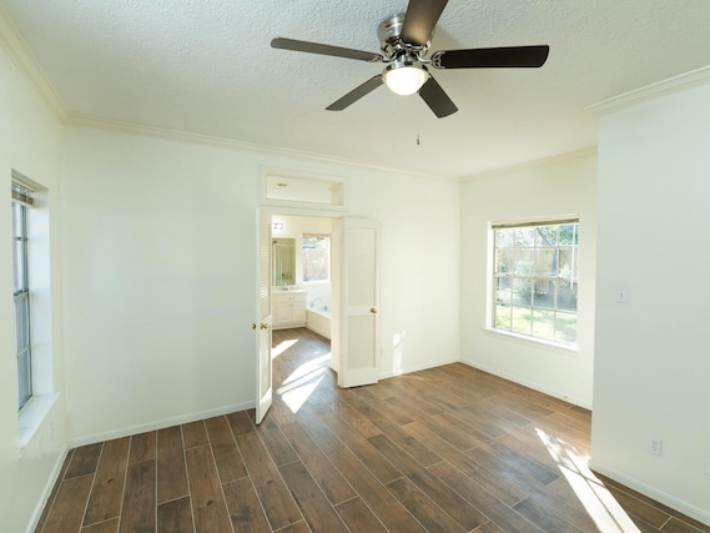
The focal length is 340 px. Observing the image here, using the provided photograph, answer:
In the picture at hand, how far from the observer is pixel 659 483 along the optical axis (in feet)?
7.07

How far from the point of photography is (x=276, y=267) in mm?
7523

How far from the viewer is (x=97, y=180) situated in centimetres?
287

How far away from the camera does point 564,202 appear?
3.60 meters

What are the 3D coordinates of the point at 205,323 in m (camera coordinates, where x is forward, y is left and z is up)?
(3.31, 1.45, -0.56)

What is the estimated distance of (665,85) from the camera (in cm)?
205

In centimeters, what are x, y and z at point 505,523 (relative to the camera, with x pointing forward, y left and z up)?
(198, -91, -154)

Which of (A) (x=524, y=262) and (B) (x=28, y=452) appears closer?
(B) (x=28, y=452)

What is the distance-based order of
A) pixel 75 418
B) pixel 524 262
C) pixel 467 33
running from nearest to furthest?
pixel 467 33
pixel 75 418
pixel 524 262

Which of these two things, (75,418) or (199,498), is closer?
(199,498)

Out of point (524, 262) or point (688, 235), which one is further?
point (524, 262)

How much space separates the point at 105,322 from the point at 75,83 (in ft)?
6.01

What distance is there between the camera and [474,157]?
376cm

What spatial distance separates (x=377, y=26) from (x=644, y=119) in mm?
1940

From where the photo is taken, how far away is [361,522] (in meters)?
2.01

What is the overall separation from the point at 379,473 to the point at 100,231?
2.98 meters

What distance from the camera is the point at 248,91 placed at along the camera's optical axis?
229cm

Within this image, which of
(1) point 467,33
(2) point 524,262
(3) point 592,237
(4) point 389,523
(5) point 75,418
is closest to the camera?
(1) point 467,33

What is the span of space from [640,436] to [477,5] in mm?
2831

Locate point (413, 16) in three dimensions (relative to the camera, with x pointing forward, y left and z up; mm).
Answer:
(1197, -212, 894)

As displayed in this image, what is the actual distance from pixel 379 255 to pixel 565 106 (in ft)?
7.75

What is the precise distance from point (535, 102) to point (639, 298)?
5.09 feet

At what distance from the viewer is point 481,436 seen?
295cm
